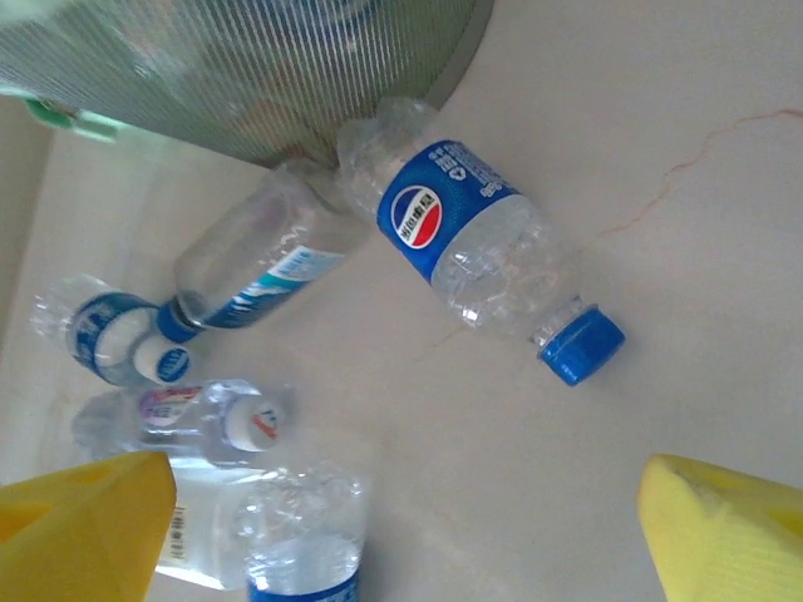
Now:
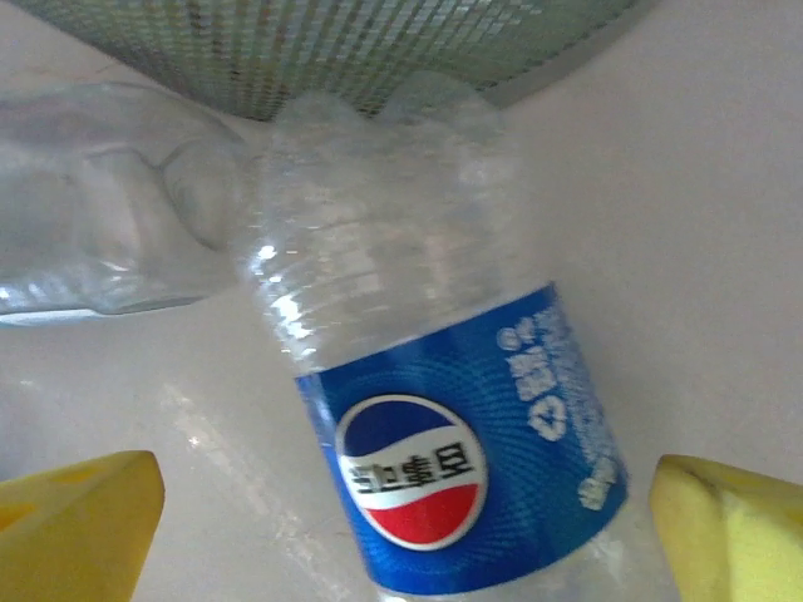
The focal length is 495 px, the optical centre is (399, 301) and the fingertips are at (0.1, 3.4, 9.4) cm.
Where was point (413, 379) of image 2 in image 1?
[404, 182]
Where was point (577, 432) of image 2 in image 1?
[474, 176]
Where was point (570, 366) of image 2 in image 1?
[465, 158]
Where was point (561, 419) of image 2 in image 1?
[464, 173]
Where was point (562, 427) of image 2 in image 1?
[465, 175]
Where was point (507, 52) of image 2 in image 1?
[417, 76]
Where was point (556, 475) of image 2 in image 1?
[467, 189]
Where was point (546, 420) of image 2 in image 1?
[457, 174]
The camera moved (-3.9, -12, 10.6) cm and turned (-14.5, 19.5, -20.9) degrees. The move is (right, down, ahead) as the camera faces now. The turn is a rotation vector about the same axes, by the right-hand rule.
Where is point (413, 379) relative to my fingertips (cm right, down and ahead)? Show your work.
Match in image 1: (404, 182)
Lens distortion: small
Corrected for the turn = (404, 182) rotated by (14.5, -19.5, 20.9) degrees = (299, 9)
Parallax in y = 9 - 379 = -370 px
Pixels from centre = 9 - 301 = -292 px
Depth = (focal length * move down - pixels from centre * move ahead) / parallax = (495 * (-12) - (-292) * 10.6) / (-370) = (-5940 - (-3095.2)) / (-370) = -2844.8 / (-370) = 7.7 cm
Right of the camera = (x - centre x) * depth / focal length = (413 - 399) * 7.7 / 495 = 0.2 cm
Down from the camera = (y - centre y) * depth / focal length = (379 - 301) * 7.7 / 495 = 1.2 cm
Offset = (right, down, depth) - fingertips = (0.2, 1.2, 7.7) - (0.1, 3.4, 9.4) = (0.1, -2.2, -1.7) cm
Would closing now pinch that exact spot? no
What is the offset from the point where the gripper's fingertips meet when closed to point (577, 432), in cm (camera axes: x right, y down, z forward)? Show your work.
Match in image 1: (474, 176)
Lens distortion: small
Corrected for the turn = (474, 176) rotated by (14.5, -19.5, 20.9) degrees = (374, 42)
Parallax in y = 42 - 432 = -390 px
Pixels from centre = 42 - 301 = -259 px
Depth = (focal length * move down - pixels from centre * move ahead) / parallax = (495 * (-12) - (-259) * 10.6) / (-390) = (-5940 - (-2745.4)) / (-390) = -3194.6 / (-390) = 8.2 cm
Right of the camera = (x - centre x) * depth / focal length = (577 - 399) * 8.2 / 495 = 2.9 cm
Down from the camera = (y - centre y) * depth / focal length = (432 - 301) * 8.2 / 495 = 2.2 cm
Offset = (right, down, depth) - fingertips = (2.9, 2.2, 8.2) - (0.1, 3.4, 9.4) = (2.8, -1.2, -1.2) cm
Would closing now pinch that exact spot? maybe
